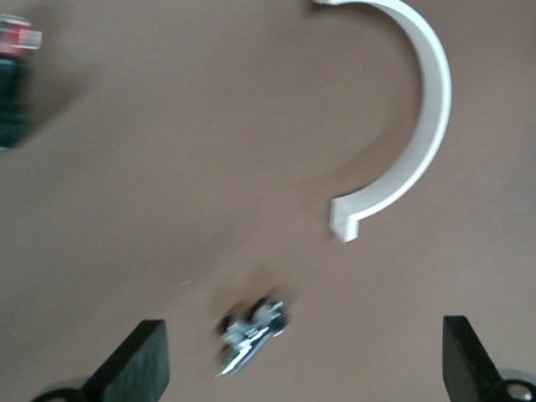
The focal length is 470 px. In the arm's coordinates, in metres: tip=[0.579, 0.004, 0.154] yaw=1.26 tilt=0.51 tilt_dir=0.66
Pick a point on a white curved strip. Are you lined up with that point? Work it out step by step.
White curved strip: pixel (351, 207)
Where the gripper would land: (214, 166)
Error right in the image: about 0.091 m
Error up in the image: about -0.045 m
Image right, in the arm's axes = (cos(yaw), sin(yaw)) = (cos(1.26), sin(1.26)) = (0.306, 0.952)
Image up, in the arm's axes = (-sin(yaw), cos(yaw)) = (-0.952, 0.306)
Move = error right * image right + error up * image up = 0.091 * (0.306, 0.952) + (-0.045) * (-0.952, 0.306) = (0.071, 0.073) m
Goal = tip + move = (0.579, 0.004) + (0.071, 0.073) = (0.650, 0.077) m
Length of the move = sqrt(0.071^2 + 0.073^2) = 0.102 m
Lined up (within 0.02 m)? 0.102 >= 0.02, so no
